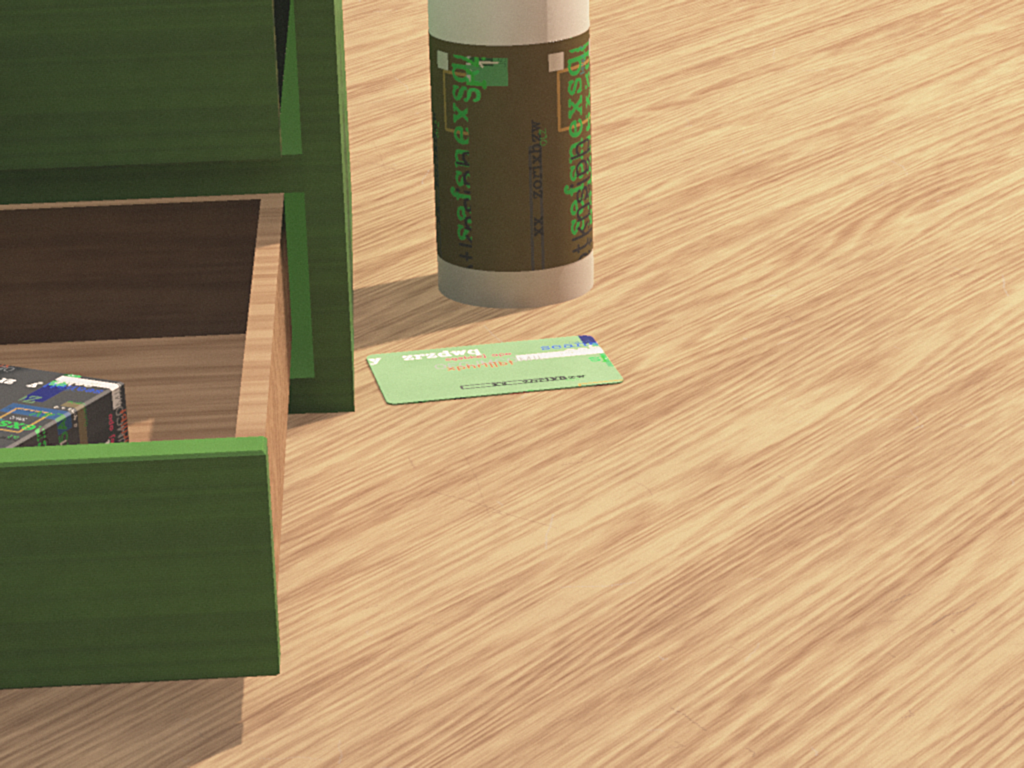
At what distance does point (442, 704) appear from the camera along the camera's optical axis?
70.0cm

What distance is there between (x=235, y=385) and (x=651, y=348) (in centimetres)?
16.5

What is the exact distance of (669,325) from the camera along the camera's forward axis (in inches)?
39.08

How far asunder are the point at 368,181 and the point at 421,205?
49 mm

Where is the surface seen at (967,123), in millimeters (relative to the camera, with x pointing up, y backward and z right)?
(127, -1268, 222)

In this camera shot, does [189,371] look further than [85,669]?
Yes

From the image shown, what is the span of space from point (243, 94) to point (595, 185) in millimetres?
344

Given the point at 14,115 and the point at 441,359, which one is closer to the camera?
the point at 14,115

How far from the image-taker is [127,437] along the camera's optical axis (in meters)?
0.825

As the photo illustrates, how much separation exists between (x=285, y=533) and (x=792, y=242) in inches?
13.81

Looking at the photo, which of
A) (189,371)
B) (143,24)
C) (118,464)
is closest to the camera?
(118,464)

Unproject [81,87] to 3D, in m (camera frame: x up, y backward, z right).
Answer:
(0.097, -0.857, -0.141)

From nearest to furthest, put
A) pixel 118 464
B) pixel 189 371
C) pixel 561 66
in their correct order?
1. pixel 118 464
2. pixel 189 371
3. pixel 561 66

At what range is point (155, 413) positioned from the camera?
87.0 cm

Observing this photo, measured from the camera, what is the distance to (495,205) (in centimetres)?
100.3

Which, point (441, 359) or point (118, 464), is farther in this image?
point (441, 359)

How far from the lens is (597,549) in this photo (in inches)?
31.29

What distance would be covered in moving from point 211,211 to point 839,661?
320 millimetres

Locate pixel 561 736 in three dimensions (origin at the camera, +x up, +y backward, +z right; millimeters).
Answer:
(-92, -681, 13)

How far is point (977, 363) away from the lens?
3.094ft

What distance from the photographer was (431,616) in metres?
0.753

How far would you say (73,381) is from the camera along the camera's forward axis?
82.0cm

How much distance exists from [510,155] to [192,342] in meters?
0.147
